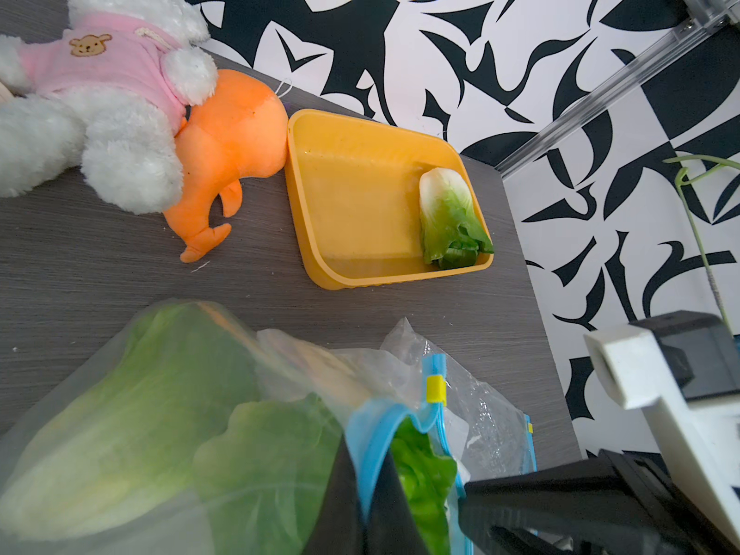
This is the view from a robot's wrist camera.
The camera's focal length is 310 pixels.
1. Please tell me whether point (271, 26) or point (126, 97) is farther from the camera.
Point (271, 26)
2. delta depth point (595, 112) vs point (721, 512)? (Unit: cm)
54.2 centimetres
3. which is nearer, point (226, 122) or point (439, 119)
Point (226, 122)
